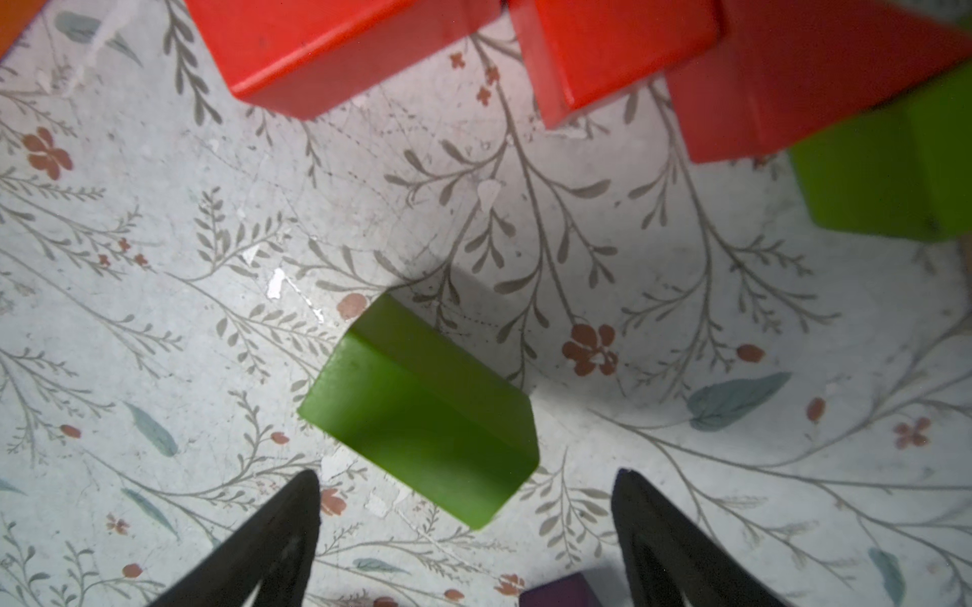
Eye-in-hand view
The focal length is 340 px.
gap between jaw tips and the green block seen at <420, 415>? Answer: approx 27 mm
